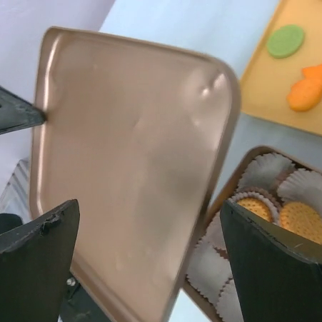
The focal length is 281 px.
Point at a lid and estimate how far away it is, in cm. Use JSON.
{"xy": [134, 157], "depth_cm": 17.9}
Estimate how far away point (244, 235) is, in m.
0.112
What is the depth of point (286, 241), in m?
0.088
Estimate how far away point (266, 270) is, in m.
0.091
